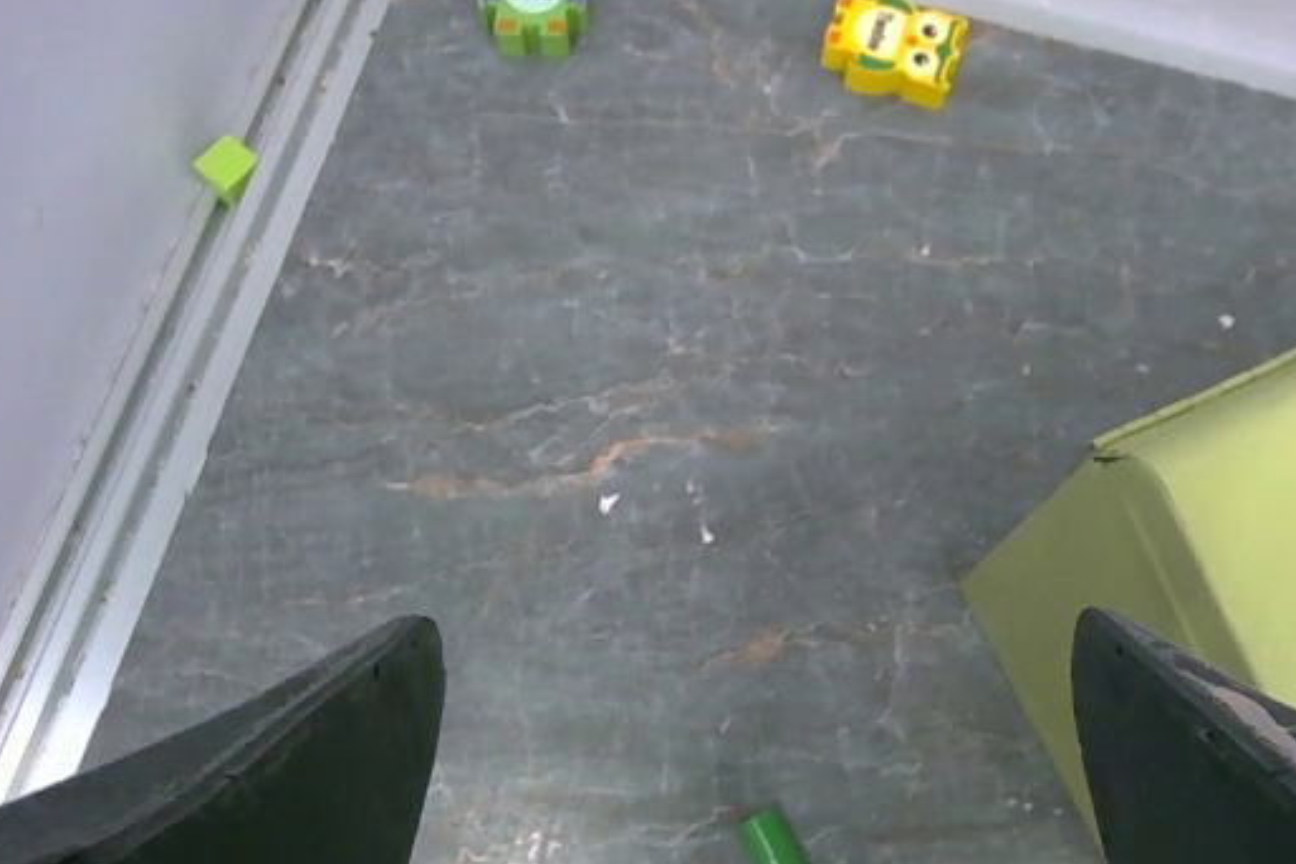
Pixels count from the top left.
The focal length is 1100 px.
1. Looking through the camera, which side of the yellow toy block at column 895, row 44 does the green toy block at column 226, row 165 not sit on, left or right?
right
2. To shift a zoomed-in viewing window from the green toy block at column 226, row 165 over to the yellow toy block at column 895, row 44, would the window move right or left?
right
